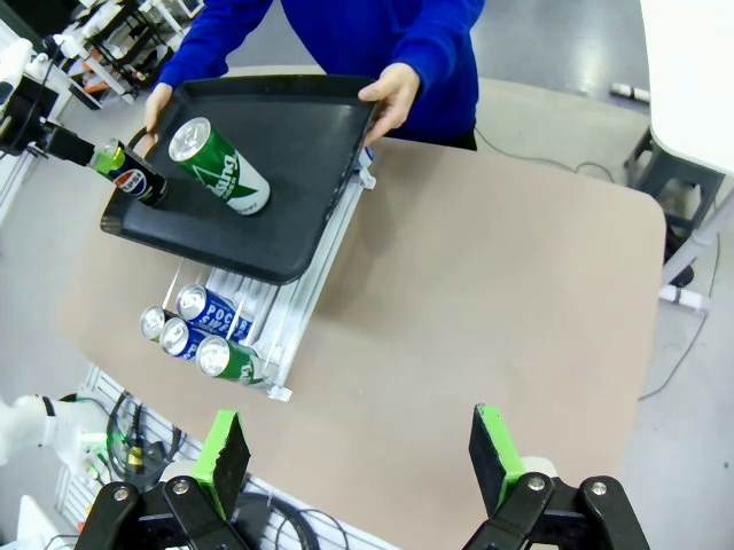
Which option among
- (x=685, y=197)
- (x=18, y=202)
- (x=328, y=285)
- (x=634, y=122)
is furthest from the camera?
(x=18, y=202)

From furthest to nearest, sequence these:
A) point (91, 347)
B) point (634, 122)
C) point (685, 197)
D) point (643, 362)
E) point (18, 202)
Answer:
point (18, 202) → point (634, 122) → point (685, 197) → point (91, 347) → point (643, 362)

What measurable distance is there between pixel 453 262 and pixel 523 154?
1.275 m

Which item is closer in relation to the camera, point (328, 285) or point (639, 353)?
point (639, 353)

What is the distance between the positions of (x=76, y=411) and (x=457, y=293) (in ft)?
2.878

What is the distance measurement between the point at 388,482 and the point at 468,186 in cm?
45.2

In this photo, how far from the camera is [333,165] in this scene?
1.594 ft

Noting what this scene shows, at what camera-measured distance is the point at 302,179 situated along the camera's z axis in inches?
19.49

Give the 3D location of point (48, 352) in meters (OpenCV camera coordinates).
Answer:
(-2.005, 0.419, 2.047)

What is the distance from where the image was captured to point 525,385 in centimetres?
50.9

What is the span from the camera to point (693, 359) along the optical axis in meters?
1.207

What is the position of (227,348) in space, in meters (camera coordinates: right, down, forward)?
(-0.172, 0.077, 0.486)

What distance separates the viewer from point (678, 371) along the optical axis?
3.981 feet

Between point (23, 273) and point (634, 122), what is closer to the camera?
point (634, 122)

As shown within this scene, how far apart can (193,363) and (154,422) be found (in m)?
0.292

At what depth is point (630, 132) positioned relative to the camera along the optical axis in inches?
59.61

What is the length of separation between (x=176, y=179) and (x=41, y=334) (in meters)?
2.457

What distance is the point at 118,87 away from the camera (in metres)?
2.410

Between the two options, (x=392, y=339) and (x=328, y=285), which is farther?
(x=328, y=285)

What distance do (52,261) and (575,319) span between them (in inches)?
120.53

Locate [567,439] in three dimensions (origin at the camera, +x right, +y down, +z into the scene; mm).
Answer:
(256, 198, 471)

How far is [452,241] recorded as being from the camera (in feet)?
1.976

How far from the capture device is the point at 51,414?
0.687 meters
